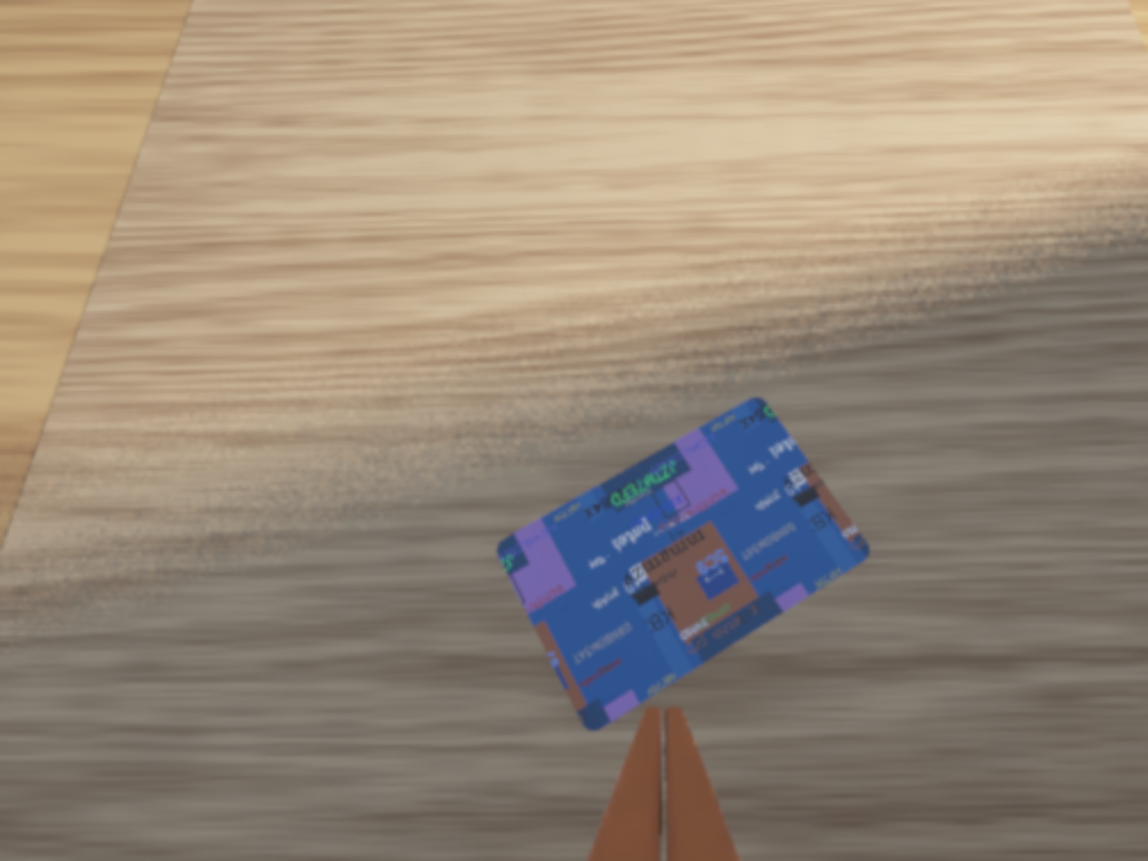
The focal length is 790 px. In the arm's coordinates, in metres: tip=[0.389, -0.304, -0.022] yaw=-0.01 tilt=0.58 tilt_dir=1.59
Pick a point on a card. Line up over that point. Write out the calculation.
Card: at (678, 560)
Where the gripper would land: (669, 738)
Error right in the image: about 0.003 m
Error up in the image: about 0.043 m
Image right, in the arm's axes = (cos(yaw), sin(yaw)) = (cos(-0.01), sin(-0.01)) = (1.000, -0.010)
Image up, in the arm's axes = (-sin(yaw), cos(yaw)) = (0.010, 1.000)
Move = error right * image right + error up * image up = 0.003 * (1.000, -0.010) + 0.043 * (0.010, 1.000) = (0.003, 0.043) m
Goal = tip + move = (0.389, -0.304) + (0.003, 0.043) = (0.392, -0.261) m
Length of the move = sqrt(0.003^2 + 0.043^2) = 0.043 m
Lined up before the move (within 0.02 m)? 0.043 >= 0.02, so no
